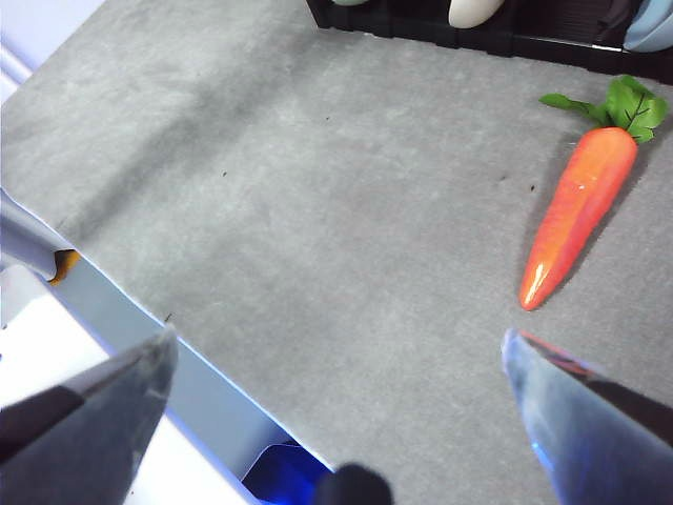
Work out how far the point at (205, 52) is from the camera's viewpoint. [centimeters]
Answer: 60.7 centimeters
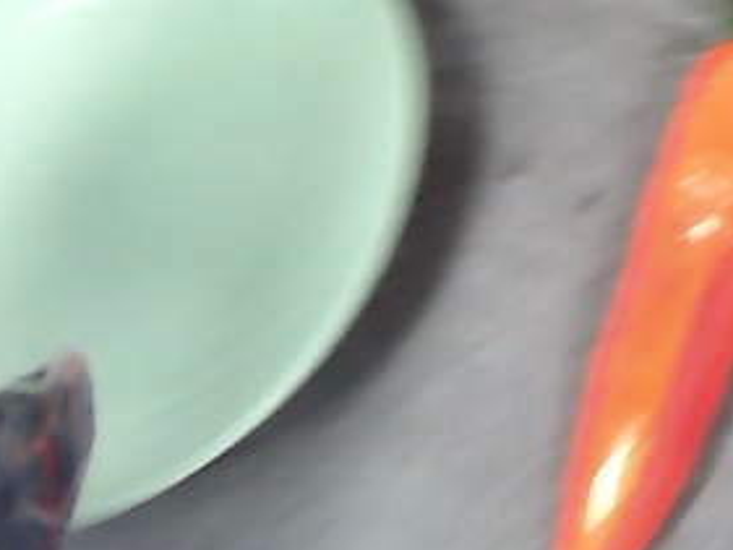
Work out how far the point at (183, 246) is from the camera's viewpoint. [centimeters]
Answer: 34.5 centimeters
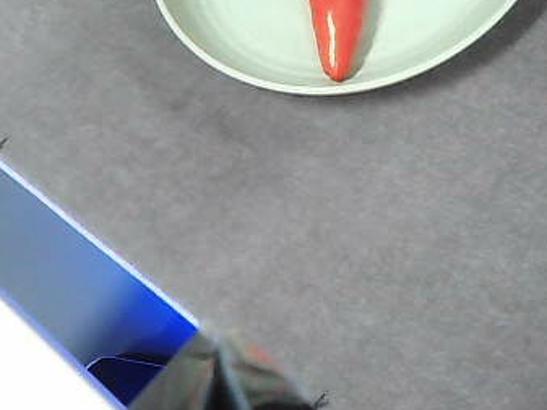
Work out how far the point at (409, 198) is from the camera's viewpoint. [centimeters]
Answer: 33.7 centimeters
